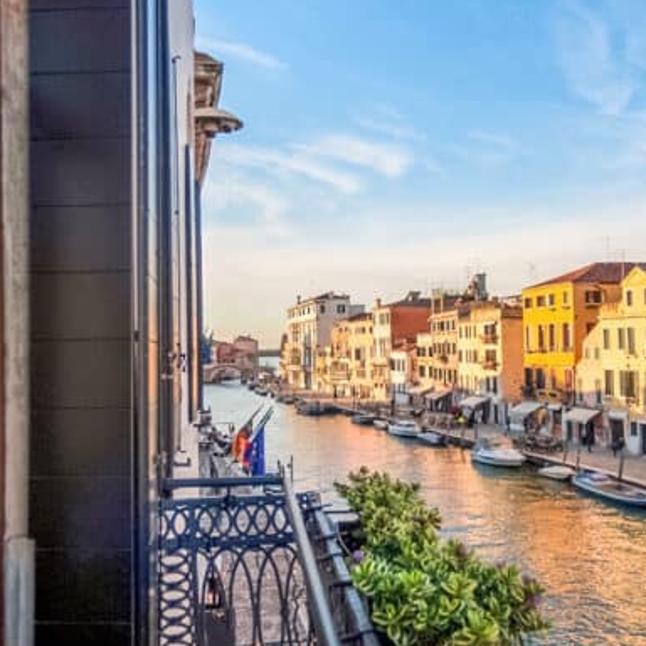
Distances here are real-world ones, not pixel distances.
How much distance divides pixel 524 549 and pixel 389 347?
178 feet

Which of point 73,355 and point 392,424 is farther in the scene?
point 392,424

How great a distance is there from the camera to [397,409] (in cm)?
6920

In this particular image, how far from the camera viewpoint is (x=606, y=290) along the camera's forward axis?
4475 cm

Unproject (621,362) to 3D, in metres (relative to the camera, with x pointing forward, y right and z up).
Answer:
(39.24, 14.79, -1.98)

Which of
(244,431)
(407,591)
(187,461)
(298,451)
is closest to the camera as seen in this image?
(407,591)

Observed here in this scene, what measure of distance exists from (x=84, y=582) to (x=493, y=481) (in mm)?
35616

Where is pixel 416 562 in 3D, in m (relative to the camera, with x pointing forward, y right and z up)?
(2.92, 0.34, -0.86)

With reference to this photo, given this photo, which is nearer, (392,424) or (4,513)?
(4,513)

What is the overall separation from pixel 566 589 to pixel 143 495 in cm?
2019

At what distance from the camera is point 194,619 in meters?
4.18

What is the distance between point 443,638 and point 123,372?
1.75 m

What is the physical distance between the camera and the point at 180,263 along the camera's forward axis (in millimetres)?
10491

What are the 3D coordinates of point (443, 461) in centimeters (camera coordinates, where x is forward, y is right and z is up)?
(4439, 667, -764)

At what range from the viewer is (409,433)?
5439cm

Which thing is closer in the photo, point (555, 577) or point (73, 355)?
point (73, 355)

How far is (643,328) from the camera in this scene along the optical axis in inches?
1467

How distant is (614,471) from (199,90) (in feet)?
85.6

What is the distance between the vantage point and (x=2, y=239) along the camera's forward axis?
337cm

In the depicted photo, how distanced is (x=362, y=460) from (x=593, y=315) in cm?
1602

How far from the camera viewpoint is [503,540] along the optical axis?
2677 centimetres

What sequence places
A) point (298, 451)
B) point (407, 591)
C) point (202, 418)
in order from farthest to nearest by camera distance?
point (298, 451) → point (202, 418) → point (407, 591)

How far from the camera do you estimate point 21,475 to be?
3444 mm
